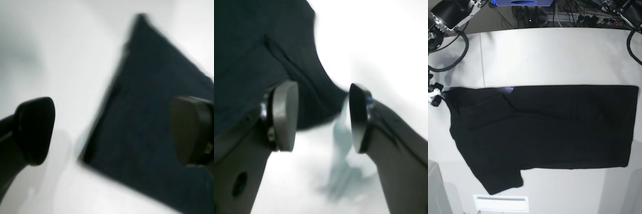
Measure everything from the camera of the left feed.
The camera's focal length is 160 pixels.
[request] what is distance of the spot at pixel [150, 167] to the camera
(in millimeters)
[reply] Around 226 millimeters.
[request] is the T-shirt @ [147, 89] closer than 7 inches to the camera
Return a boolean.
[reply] false
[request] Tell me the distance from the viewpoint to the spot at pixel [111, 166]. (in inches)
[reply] Depth: 7.9 inches.
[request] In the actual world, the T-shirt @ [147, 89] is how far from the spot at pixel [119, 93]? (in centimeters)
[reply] About 5.8 centimeters apart.
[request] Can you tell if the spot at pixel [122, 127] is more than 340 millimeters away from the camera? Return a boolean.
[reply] false
